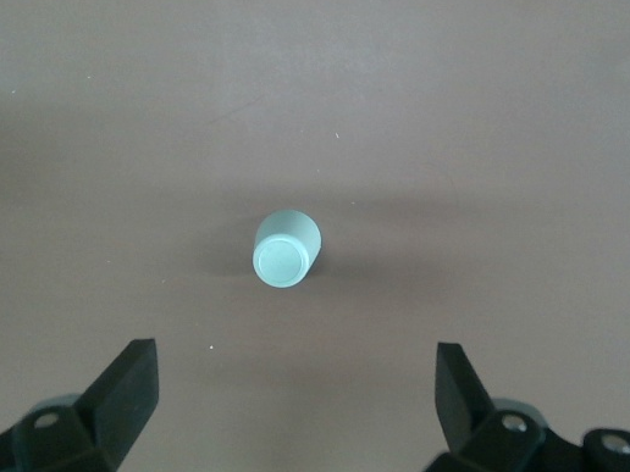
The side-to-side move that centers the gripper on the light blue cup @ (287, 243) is 3.1 centimeters left.
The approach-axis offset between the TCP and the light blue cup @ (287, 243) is 30.1 centimeters.
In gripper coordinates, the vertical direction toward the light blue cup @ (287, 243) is down.
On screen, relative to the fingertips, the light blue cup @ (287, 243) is higher.
